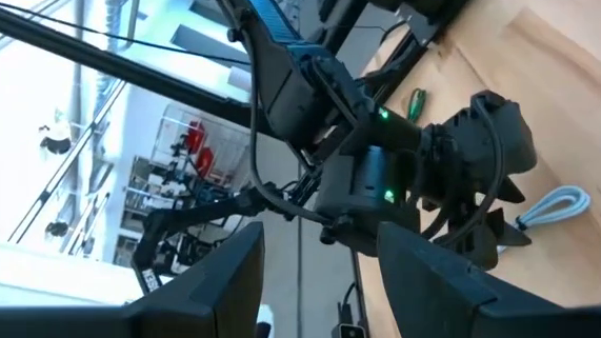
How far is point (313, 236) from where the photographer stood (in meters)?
2.746

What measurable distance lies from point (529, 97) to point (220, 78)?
487.5cm

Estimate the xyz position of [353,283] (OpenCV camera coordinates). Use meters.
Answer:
(0.092, 0.201, 0.595)

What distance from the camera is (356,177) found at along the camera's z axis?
0.804ft

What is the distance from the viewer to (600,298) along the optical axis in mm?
281

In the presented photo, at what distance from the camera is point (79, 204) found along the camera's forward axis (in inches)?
188.82

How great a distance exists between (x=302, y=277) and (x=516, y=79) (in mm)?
2447

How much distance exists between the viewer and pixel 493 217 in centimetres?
29.3

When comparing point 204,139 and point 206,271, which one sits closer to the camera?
point 206,271

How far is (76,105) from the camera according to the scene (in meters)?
4.534

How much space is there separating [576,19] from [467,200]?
0.883ft

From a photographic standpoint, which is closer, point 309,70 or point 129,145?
point 309,70

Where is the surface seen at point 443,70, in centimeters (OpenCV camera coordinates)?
(23.6, -16.3, 56.8)

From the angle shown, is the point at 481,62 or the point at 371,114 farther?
the point at 481,62

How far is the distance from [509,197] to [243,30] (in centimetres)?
31.2

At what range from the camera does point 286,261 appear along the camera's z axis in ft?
10.000

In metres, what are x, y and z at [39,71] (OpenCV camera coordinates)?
(-2.788, -1.046, 3.562)

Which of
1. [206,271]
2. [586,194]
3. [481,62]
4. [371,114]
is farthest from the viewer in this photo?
[481,62]

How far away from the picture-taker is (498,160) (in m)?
0.261

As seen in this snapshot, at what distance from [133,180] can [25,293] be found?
2.993 metres

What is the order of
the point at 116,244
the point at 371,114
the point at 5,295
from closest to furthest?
the point at 371,114
the point at 5,295
the point at 116,244

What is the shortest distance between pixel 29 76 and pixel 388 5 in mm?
4155

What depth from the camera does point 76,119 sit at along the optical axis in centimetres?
465.3
